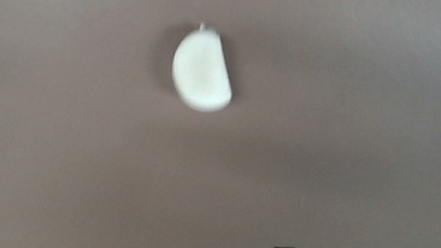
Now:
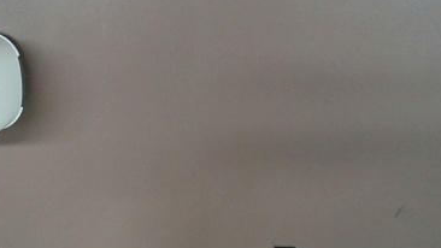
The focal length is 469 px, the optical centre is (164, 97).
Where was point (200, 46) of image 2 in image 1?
[155, 201]
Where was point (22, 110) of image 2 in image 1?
out of view
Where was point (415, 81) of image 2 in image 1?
out of view
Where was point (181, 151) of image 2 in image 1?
out of view
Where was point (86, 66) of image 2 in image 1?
out of view
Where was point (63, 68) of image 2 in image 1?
out of view
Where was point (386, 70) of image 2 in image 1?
out of view
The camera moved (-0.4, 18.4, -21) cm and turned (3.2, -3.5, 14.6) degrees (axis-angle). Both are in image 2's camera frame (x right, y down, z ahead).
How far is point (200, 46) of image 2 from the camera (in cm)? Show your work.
Same point in image 1: (155, 201)
Lens distortion: small
Without the rotation = (155, 201) rotated by (-3.2, 3.5, -14.6) degrees = (214, 224)
Parallax in y = 224 - 46 = 178 px
Pixels from centre = 224 - 97 = 127 px
Depth = (focal length * move down - pixels from centre * move ahead) / parallax = (469 * 18.4 - 127 * (-21)) / 178 = (8629.6 - (-2667)) / 178 = 11296.6 / 178 = 63.5 cm
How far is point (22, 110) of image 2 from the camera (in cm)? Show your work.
Same point in image 1: out of view, so can't triangulate
Depth ~ 64.8 cm
